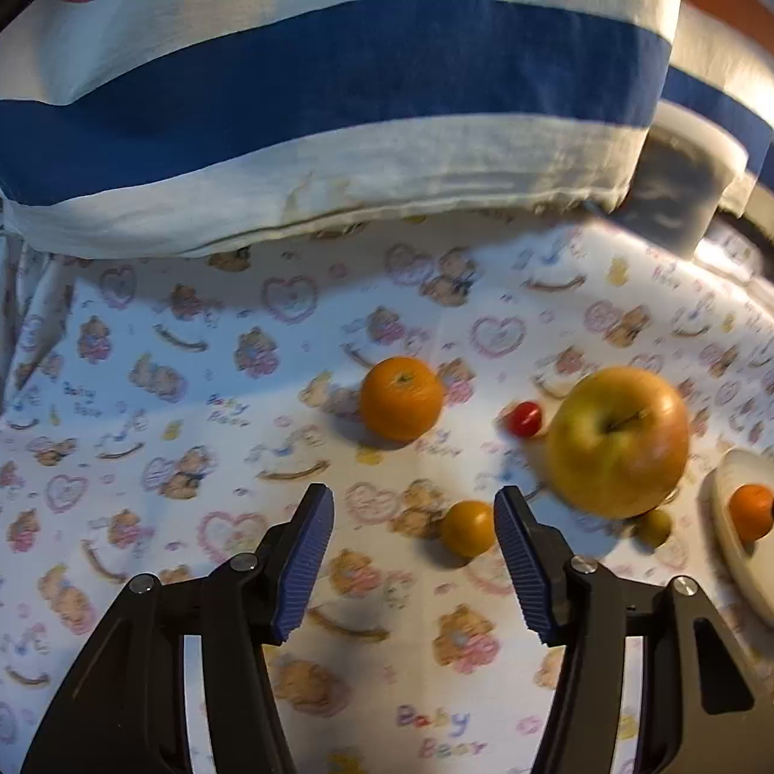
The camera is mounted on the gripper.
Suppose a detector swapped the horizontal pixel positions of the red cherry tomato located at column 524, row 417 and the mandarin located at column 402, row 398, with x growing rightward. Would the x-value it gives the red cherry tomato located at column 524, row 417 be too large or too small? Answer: too small
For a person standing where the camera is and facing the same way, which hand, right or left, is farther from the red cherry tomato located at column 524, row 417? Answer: left
